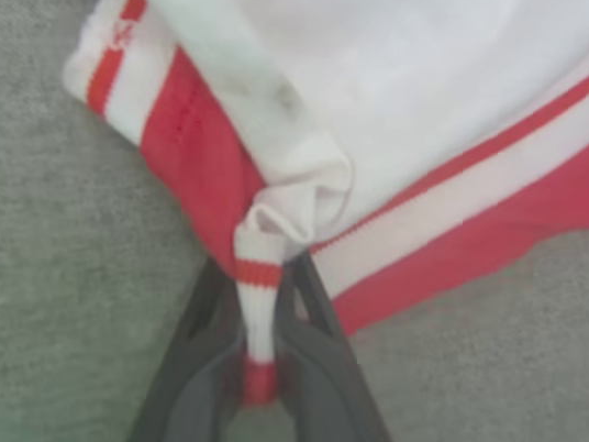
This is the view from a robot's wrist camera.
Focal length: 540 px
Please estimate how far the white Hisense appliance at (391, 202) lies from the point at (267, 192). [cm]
not in the image
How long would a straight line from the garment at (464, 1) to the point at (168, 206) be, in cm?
7.1
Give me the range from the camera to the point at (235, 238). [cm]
9.2
